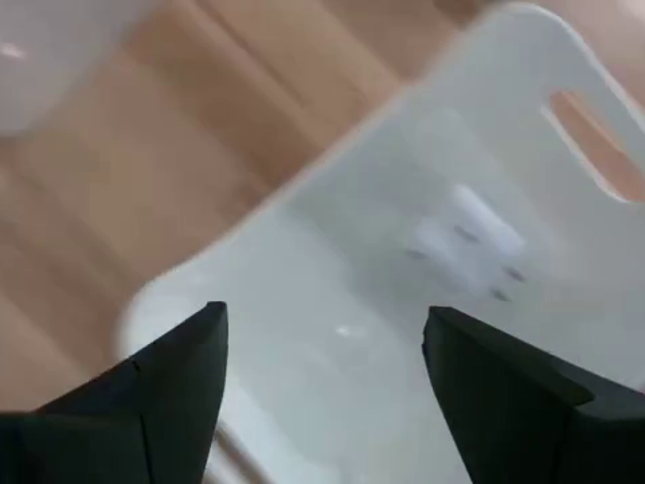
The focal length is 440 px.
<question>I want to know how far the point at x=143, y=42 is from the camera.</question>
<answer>The camera depth at the point at x=143, y=42 is 21.7 cm.</answer>
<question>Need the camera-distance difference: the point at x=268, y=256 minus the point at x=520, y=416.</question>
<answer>Taking the point at x=520, y=416 as the reference, the point at x=268, y=256 is farther away by 15.3 cm.</answer>
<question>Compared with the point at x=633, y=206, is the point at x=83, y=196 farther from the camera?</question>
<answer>no</answer>
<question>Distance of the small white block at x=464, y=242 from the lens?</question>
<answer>Measured from the camera, the small white block at x=464, y=242 is 23.5 cm away.</answer>
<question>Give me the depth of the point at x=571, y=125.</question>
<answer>The image puts the point at x=571, y=125 at a depth of 24.7 cm.</answer>
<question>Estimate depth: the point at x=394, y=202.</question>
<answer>Seen from the camera, the point at x=394, y=202 lies at a depth of 23.1 cm.</answer>
